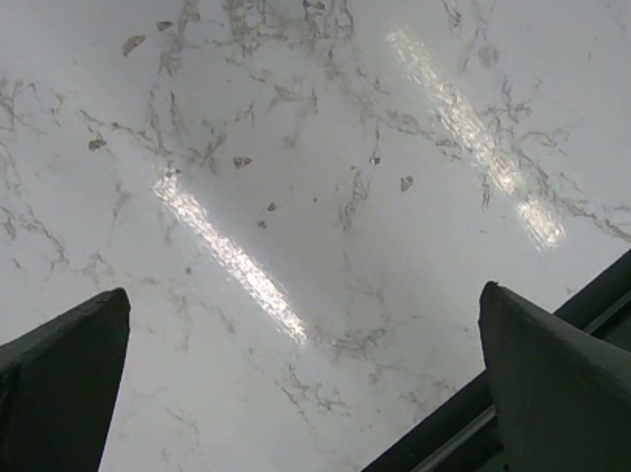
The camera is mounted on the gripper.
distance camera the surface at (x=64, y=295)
0.373m, roughly.

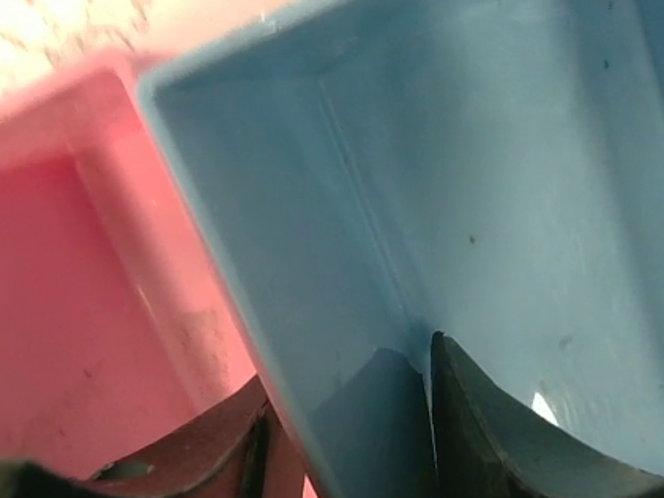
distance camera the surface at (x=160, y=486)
0.067m, roughly.

